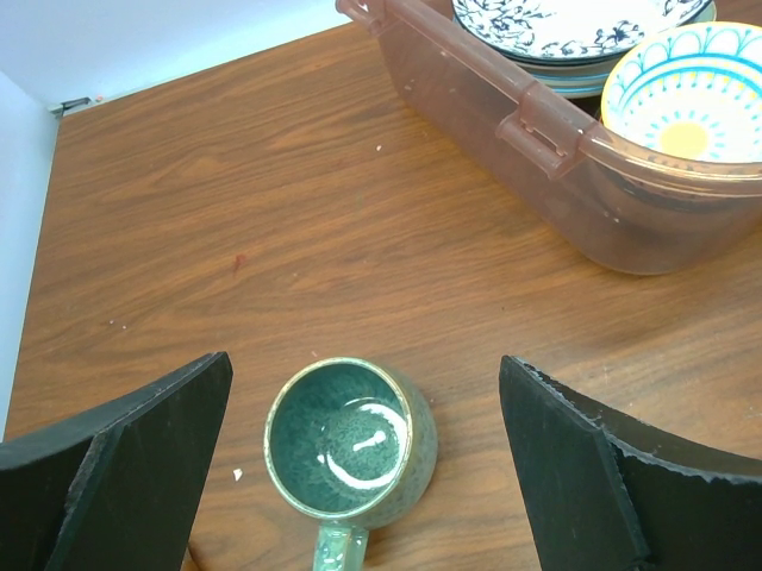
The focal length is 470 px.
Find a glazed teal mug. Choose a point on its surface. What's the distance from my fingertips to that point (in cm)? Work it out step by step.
Where the fingertips would meet: at (362, 366), depth ≈ 14.8 cm
Glazed teal mug: at (350, 431), depth ≈ 34.3 cm
Forward = object depth − fingertip depth = 34.3 − 14.8 = 19.5 cm
Right of the fingertips ≈ -2.0 cm
Down from the fingertips ≈ 8.1 cm
Total distance = √(forward² + right² + down²) = √(19.5² + (-2.0)² + 8.1²) = 21.2 cm
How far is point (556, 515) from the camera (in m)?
0.100
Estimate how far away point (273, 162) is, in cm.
48.4
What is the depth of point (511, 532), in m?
0.304
